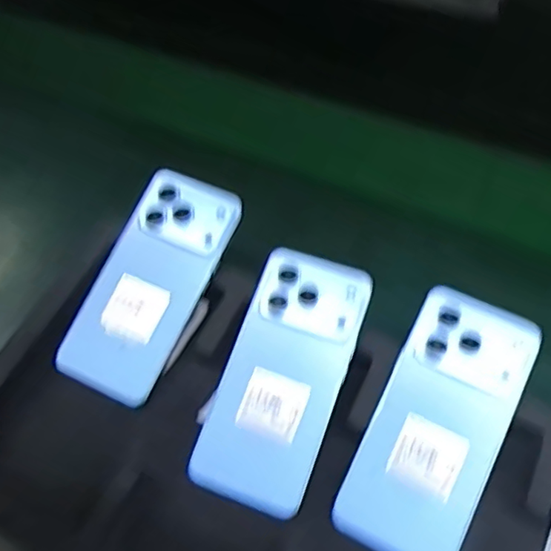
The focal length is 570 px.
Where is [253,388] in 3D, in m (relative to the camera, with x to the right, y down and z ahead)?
(-0.015, 0.074, 0.369)

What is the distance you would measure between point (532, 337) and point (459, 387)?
0.185ft

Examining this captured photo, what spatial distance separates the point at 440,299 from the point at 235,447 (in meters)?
0.16

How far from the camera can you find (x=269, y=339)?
0.38m

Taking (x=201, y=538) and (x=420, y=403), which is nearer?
(x=420, y=403)

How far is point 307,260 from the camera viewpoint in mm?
396

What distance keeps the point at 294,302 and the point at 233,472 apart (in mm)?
117

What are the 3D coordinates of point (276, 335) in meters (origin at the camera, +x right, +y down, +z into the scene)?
(0.001, 0.041, 0.380)

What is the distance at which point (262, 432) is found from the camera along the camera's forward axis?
35.8cm

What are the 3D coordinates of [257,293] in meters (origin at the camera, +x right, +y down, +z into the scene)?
(-0.012, 0.012, 0.392)

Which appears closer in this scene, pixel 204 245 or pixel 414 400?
pixel 414 400

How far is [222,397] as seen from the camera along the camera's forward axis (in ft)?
1.21

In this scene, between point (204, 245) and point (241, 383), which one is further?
point (204, 245)

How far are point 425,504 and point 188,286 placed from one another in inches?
8.26

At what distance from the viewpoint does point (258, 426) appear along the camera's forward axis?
36.0cm

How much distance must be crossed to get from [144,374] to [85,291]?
0.250 ft

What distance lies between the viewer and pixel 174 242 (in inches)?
16.26

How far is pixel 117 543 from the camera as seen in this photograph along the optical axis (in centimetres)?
35.7

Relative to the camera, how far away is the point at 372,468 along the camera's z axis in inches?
13.62

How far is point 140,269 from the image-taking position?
16.09 inches

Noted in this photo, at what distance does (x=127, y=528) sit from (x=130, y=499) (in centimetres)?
2.7
